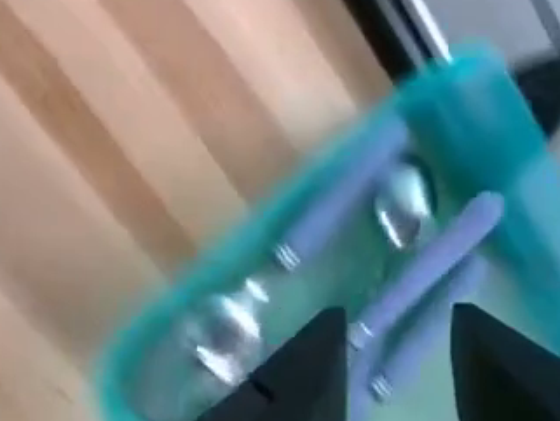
Input: In your own frame, how far and which ways do you need to move to touch the teal tray near (512, 145), in millimetres? Reply in plain English.
Output: To land the fingertips on the teal tray near (512, 145), translate the gripper 57 millimetres right, 8 millimetres up and 134 millimetres forward.
